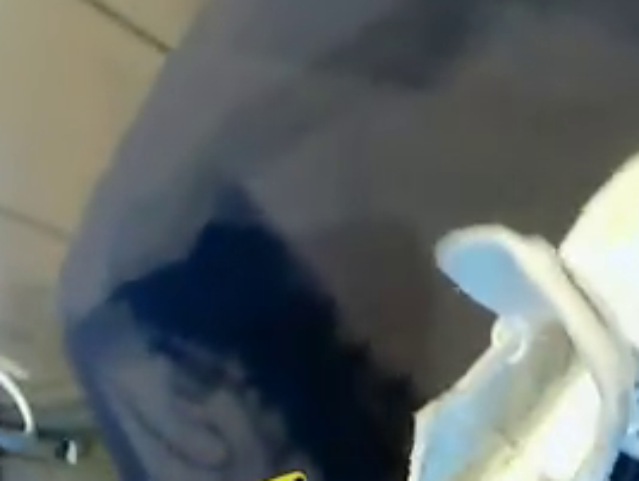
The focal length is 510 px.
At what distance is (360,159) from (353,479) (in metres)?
0.239

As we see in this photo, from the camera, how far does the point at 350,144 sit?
41.1cm

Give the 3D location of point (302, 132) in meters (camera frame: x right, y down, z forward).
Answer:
(-0.019, -0.098, 0.460)

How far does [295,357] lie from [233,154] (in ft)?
0.807

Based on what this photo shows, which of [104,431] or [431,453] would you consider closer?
[431,453]

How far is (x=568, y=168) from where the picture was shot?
27.9 cm

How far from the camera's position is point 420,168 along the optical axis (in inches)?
13.97

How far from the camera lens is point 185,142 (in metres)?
0.620

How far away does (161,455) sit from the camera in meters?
0.463

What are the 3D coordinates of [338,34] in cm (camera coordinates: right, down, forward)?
(0.7, -20.8, 48.7)

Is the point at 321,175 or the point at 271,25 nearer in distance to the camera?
the point at 321,175

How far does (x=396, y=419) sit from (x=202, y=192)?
0.343 metres

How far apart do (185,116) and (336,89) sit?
0.920 ft

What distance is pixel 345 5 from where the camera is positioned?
0.502m

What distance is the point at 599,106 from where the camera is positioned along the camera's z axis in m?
0.278

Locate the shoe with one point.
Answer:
[577,350]

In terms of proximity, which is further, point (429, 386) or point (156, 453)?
point (156, 453)

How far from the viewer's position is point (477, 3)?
1.247 feet
